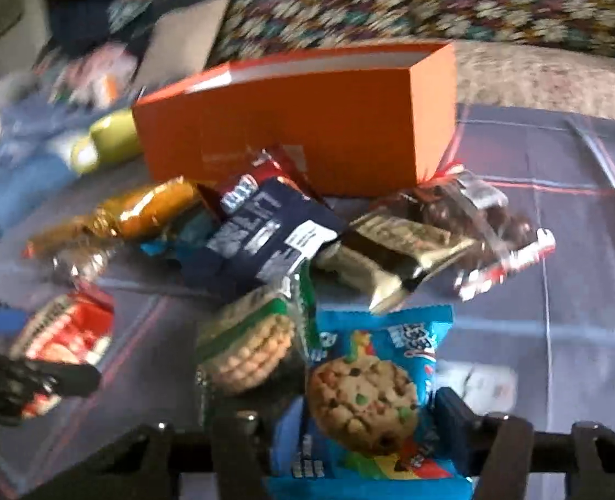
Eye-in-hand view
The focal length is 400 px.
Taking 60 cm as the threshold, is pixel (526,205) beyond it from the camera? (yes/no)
No

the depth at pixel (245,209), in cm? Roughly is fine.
25 cm

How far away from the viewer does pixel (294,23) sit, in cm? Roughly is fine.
132 cm

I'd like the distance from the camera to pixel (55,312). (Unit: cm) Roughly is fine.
21 cm

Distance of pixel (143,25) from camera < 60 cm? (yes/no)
No

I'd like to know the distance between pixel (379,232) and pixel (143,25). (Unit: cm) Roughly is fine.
189 cm

